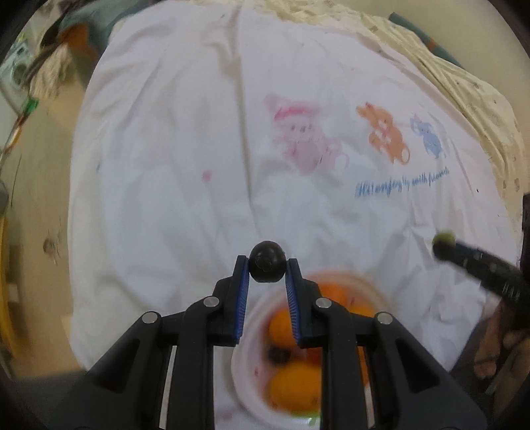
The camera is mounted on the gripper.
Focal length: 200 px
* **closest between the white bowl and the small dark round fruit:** The small dark round fruit.
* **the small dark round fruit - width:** 2.3 cm.
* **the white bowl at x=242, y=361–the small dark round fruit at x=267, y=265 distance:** 11.8 cm.
